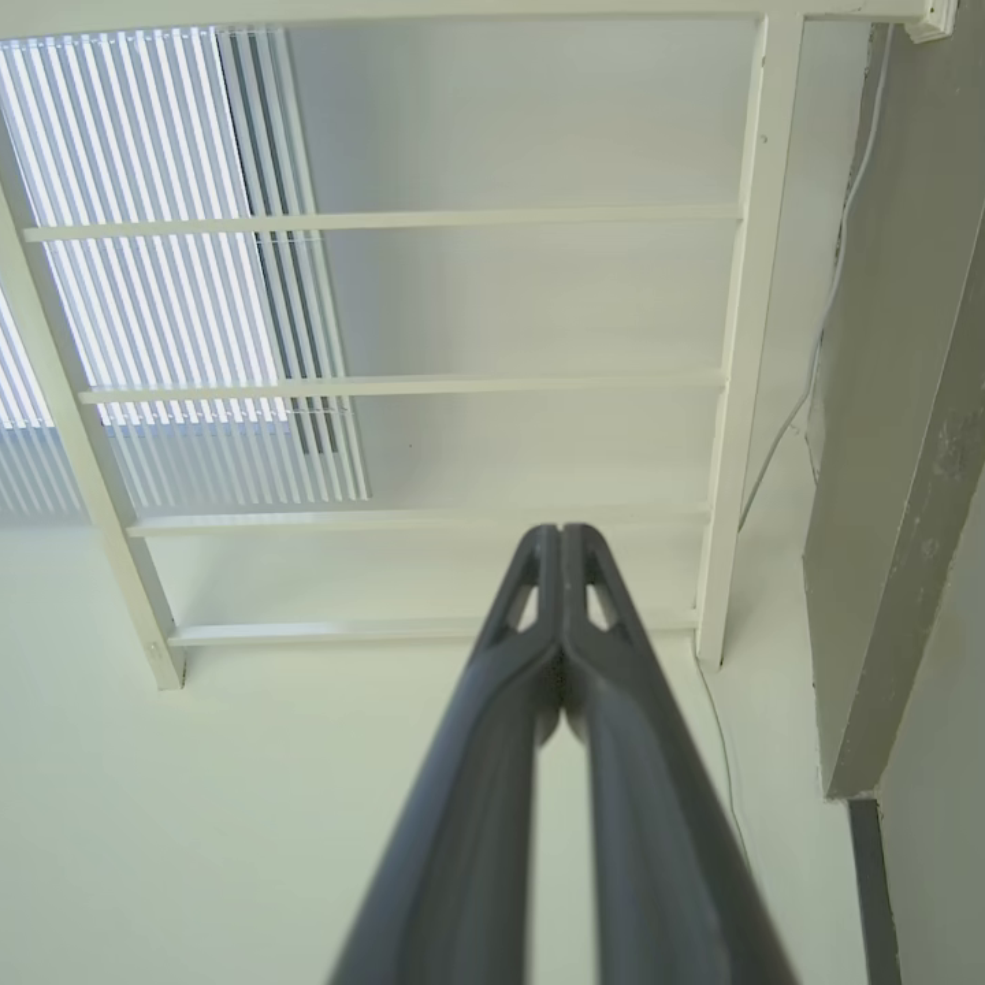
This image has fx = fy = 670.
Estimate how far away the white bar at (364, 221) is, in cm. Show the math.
Actual span: about 84.5 cm
Edges: (22, 233), (738, 209)
Span in pixels = sqrt((738 - 22)^2 + (233 - 209)^2) = 716 px
Distance = focal length * actual span / span in pixels = 670 * 84.5 / 716 = 79.1 cm
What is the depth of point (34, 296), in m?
0.80
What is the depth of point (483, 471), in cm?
119.8
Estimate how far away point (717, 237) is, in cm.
103.0
